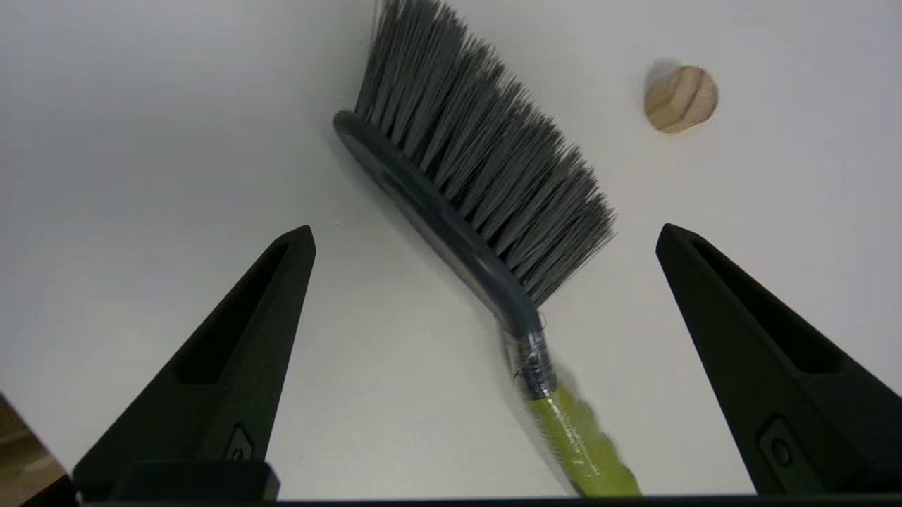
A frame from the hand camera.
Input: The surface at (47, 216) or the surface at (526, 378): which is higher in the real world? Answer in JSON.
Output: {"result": "surface at (526, 378)"}
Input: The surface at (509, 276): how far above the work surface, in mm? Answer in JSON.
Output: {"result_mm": 38}
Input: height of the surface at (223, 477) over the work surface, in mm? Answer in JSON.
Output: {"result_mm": 167}
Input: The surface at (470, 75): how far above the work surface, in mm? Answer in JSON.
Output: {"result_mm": 53}
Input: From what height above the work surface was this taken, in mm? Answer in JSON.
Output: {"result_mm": 230}
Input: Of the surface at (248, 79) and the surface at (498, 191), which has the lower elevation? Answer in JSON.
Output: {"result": "surface at (248, 79)"}
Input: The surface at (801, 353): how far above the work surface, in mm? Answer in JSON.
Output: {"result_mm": 165}
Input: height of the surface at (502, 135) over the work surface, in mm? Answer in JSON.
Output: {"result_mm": 45}
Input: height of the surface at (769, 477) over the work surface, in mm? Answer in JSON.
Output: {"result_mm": 163}
